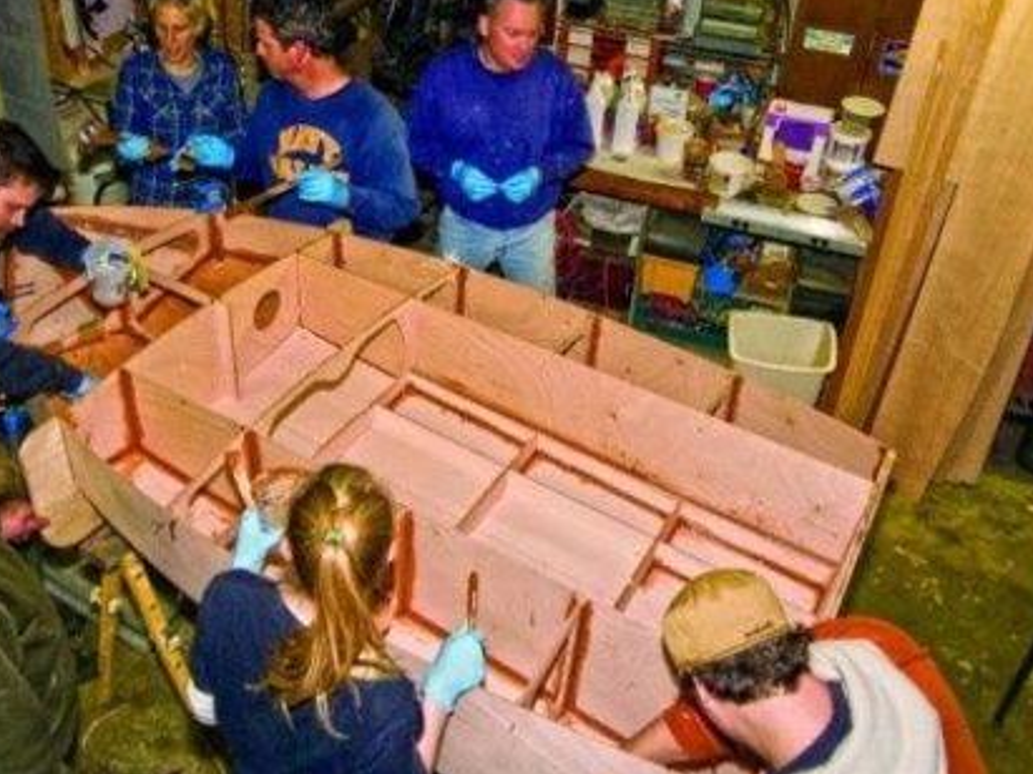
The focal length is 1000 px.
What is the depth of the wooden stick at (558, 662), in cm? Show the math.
Edge pixels: (591, 603), (531, 710)
Real size ≈ 35.4 cm
Size in the image = √((591 − 531)² + (710 − 603)²) = 123 px
Distance = focal length × real size / size in the image = 1000 × 35.4 / 123 = 287.8 cm
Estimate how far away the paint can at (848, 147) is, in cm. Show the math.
Edge pixels: (855, 122), (840, 176)
Real size ≈ 30.6 cm
Size in the image = √((855 − 840)² + (176 − 122)²) = 56 px
Distance = focal length × real size / size in the image = 1000 × 30.6 / 56 = 546.4 cm
